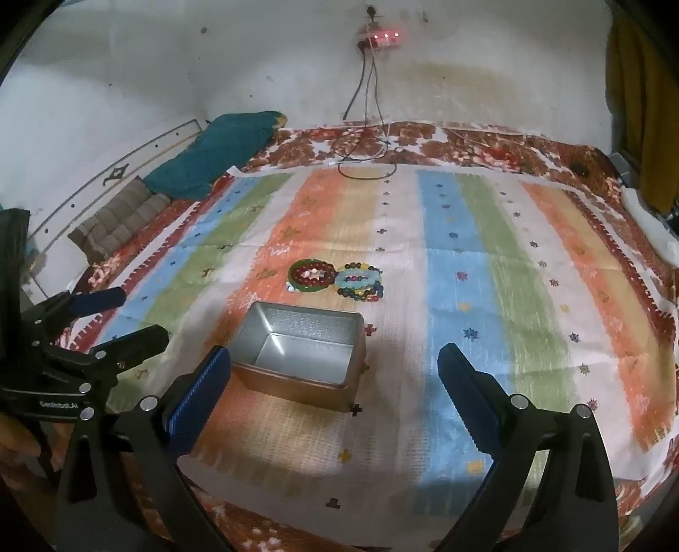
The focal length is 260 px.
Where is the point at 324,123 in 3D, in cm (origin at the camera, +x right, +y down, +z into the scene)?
(-6.5, -69.8, 103.2)

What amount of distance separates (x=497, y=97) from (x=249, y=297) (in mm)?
1157

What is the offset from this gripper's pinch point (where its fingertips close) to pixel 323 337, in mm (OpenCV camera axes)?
(-21, 40, 200)

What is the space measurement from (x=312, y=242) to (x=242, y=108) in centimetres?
103.5

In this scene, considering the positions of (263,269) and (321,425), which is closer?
(321,425)

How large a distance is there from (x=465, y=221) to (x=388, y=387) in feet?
1.29

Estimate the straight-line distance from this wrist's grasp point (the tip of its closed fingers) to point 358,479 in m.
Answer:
0.18

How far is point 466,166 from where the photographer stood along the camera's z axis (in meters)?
0.72

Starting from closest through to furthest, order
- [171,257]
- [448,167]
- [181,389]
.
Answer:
[181,389]
[171,257]
[448,167]

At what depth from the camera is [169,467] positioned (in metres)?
0.04

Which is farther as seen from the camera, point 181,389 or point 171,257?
point 171,257

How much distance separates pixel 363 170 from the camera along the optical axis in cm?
73.5

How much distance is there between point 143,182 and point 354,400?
42.60 inches

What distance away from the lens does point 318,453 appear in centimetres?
22.6

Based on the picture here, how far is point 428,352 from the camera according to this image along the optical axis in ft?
1.00

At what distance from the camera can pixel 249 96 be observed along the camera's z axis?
0.99 meters

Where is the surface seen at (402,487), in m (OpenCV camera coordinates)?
(0.061, 0.202, 0.186)

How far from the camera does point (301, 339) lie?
1.114 ft

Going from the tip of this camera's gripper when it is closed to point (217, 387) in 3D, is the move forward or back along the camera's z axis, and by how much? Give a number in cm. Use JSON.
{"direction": "back", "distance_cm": 3.7}

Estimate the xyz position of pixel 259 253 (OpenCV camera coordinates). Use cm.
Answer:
(-15.6, -4.8, 49.6)

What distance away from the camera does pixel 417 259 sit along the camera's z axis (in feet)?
1.42

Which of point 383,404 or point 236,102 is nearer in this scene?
point 383,404

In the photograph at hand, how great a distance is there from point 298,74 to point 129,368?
1.23 metres

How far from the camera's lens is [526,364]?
0.861 ft

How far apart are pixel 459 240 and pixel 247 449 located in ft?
1.57

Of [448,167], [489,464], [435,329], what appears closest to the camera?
[489,464]

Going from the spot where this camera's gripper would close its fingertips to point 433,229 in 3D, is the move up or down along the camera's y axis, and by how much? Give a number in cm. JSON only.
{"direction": "up", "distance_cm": 13.3}
